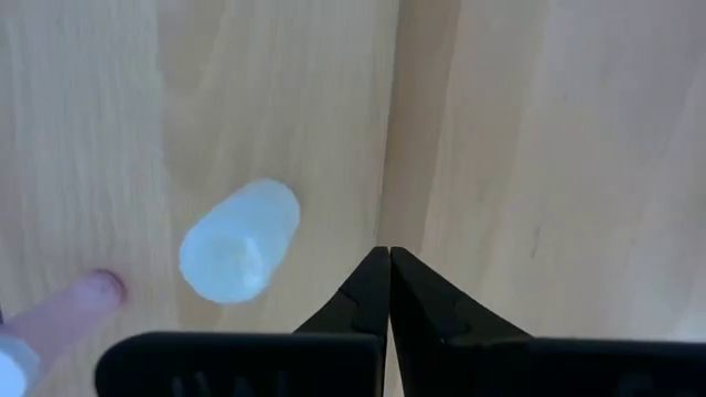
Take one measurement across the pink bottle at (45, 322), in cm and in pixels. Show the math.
Real size ~ 2.2 cm
Endpoints: (32, 308), (69, 347)
Size in pixels = sqrt((69 - 32)**2 + (347 - 308)**2) = 54 px
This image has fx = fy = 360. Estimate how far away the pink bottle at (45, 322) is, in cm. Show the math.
Depth = focal length * real size / size in pixels = 360 * 2.2 / 54 = 14.7 cm
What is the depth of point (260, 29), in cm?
15.3
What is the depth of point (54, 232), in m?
0.178
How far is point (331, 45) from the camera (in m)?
0.155
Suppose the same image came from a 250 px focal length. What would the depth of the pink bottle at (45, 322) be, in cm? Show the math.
Depth = focal length * real size / size in pixels = 250 * 2.2 / 54 = 10.2 cm
